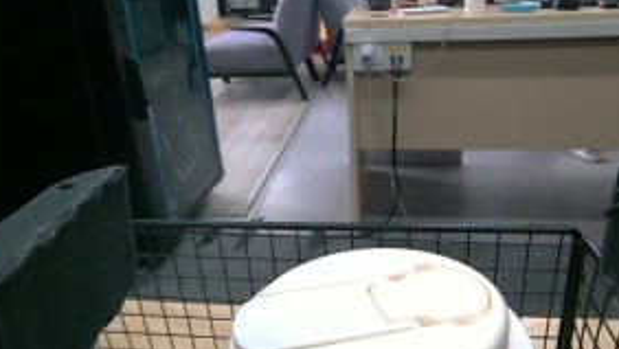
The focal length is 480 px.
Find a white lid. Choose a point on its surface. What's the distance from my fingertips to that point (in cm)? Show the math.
Where the fingertips would meet: pixel (363, 179), depth ≈ 11.2 cm
White lid: pixel (374, 332), depth ≈ 12.1 cm
Ahead = object depth − fingertip depth = 12.1 − 11.2 = 0.9 cm
Right of the fingertips ≈ 0.3 cm
Down from the fingertips ≈ 4.0 cm
Distance = √(ahead² + right² + down²) = √(0.9² + 0.3² + 4.0²) = 4.1 cm
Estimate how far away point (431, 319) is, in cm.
12.3
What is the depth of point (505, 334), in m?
0.121
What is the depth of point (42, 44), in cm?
113.9
